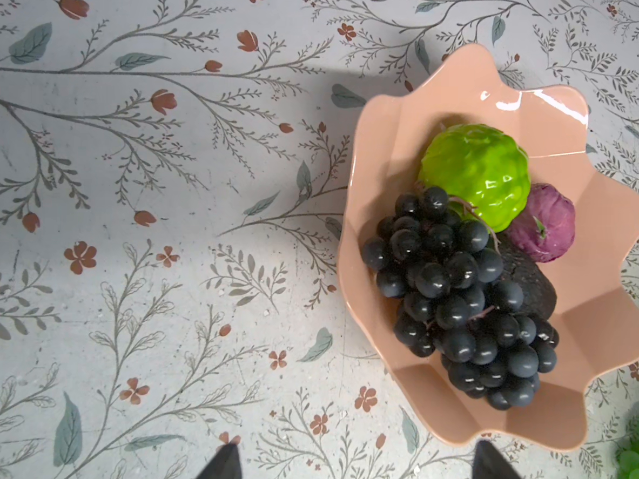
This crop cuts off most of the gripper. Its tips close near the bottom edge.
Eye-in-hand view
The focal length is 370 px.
the bumpy lime-green fruit fingertip range: 7.3 in.
the peach-pink fruit bowl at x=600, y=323 depth along approach from fingertips: 6.5 in.
the peach-pink fruit bowl lateral side vs the fingertips: Right.
